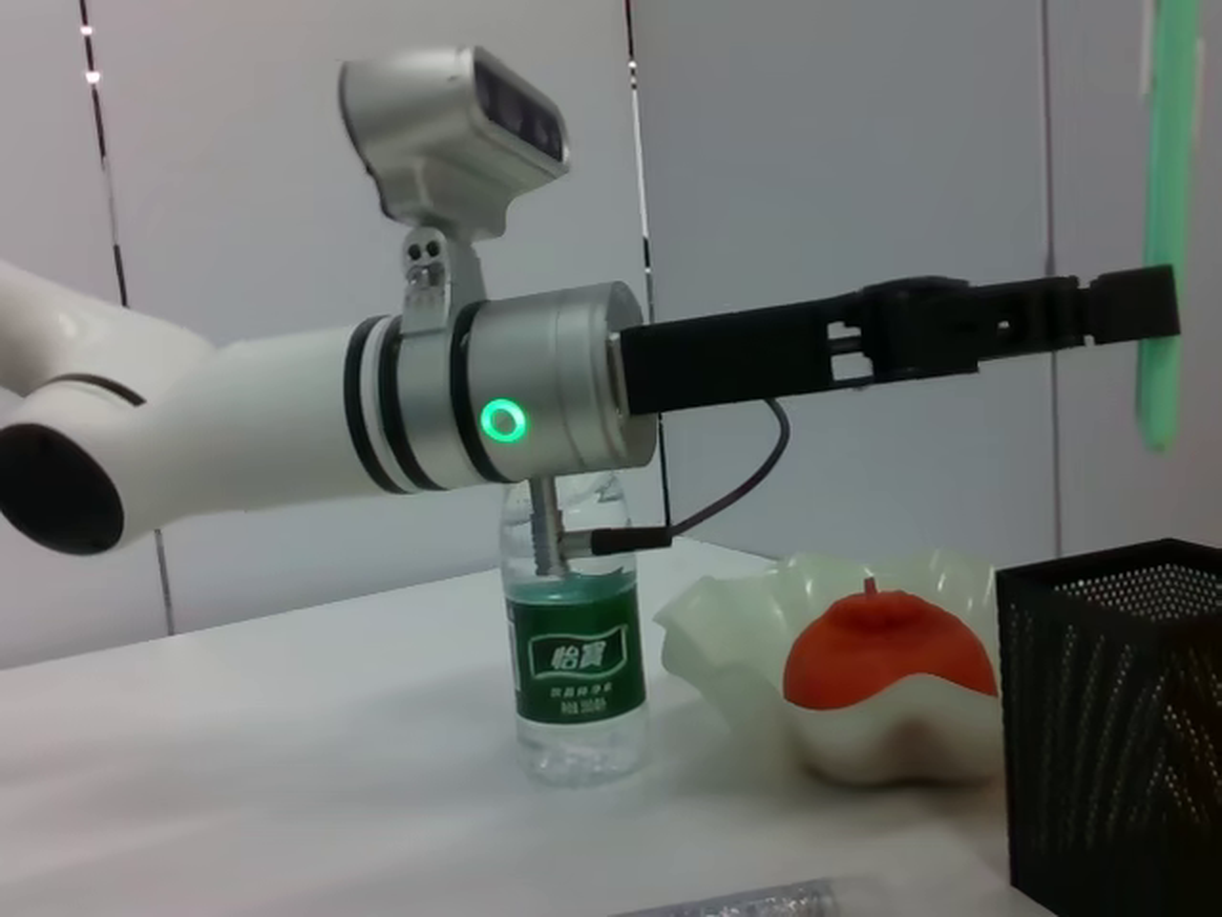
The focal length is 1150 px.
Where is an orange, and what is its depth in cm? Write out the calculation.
Location: (888, 652)
Edges: (792, 648), (974, 633)
Apparent size = sqrt((974 - 792)**2 + (648 - 633)**2) = 183 px
Real size ~ 7.6 cm
Distance from the camera = focal length * real size / apparent size = 1150 * 7.6 / 183 = 47.8 cm
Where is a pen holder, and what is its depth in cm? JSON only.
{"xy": [1127, 726], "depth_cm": 33.1}
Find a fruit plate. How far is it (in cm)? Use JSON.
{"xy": [736, 619], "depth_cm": 59.4}
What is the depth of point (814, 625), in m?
0.515
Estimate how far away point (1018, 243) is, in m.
0.653
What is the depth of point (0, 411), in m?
0.783
